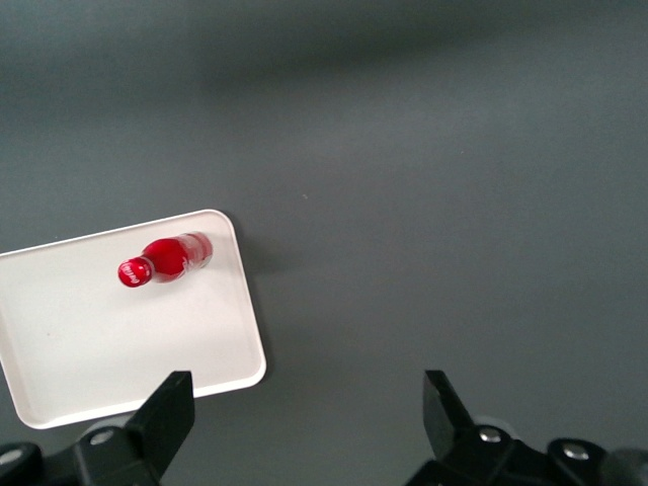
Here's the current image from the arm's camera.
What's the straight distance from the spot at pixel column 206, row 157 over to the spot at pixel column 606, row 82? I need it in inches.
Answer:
My estimate is 23.0 in.
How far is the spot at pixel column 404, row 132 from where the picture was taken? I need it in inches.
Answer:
The camera is 21.8 in from the spot at pixel column 404, row 132.
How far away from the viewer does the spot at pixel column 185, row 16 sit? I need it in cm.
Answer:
Around 53.1 cm.
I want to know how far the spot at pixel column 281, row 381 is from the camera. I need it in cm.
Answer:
It's 58.5 cm away.
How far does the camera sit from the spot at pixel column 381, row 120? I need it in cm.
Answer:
About 55.2 cm.
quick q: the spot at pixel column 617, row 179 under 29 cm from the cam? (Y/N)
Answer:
N
